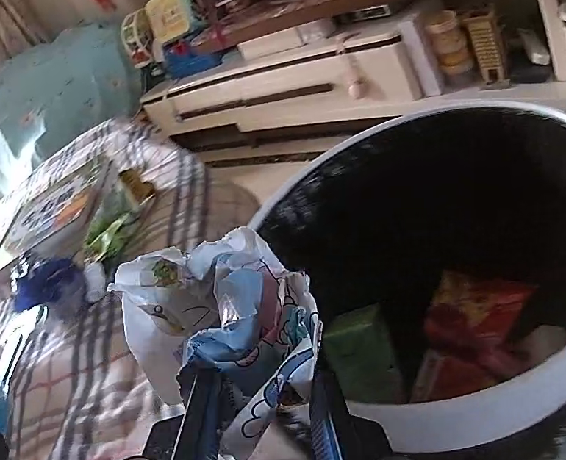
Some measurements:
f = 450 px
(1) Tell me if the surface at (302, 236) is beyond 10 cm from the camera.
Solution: Yes
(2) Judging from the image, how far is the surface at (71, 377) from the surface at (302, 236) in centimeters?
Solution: 17.1 cm
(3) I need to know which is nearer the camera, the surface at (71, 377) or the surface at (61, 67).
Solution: The surface at (71, 377)
